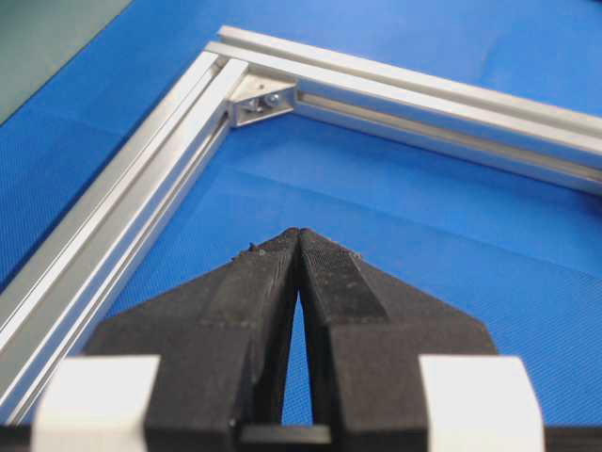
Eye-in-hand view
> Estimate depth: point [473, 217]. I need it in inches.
11.5
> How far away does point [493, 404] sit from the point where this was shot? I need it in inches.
2.4
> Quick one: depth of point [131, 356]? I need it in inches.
2.7
